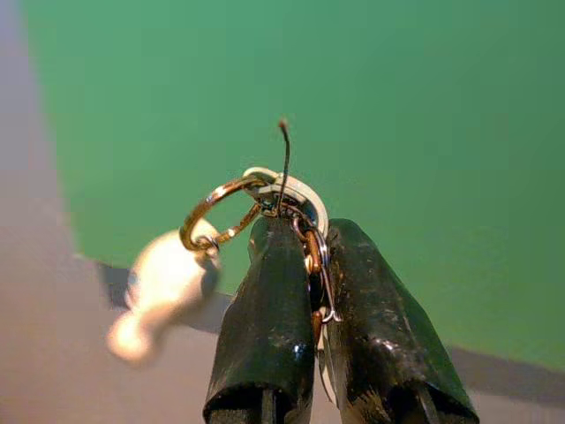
Tell me the distance from the viewpoint to pixel 286,295.

approximately 6.4 cm

Tell me the distance from the viewpoint to pixel 318,323.

approximately 7.4 cm

Tell me the distance from the viewpoint to pixel 116,29.

approximately 22.8 cm

